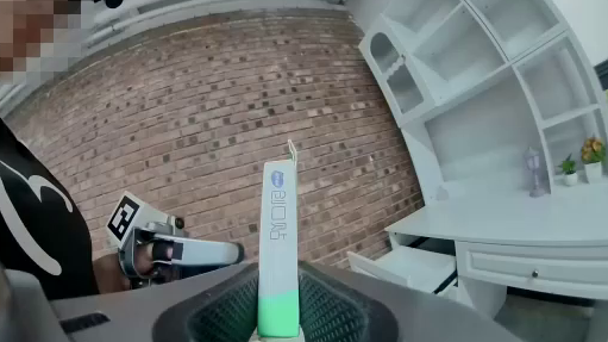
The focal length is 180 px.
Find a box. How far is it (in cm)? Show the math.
Pixel: (279, 235)
Opposite edges: (259, 238), (296, 238)
Size in the image = 296 - 259 = 37 px
Real size: about 2.3 cm
Distance = focal length * real size / size in the image = 180 * 2.3 / 37 = 11.2 cm
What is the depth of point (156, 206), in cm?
80.6
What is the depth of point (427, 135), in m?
1.00
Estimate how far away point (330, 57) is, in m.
1.15
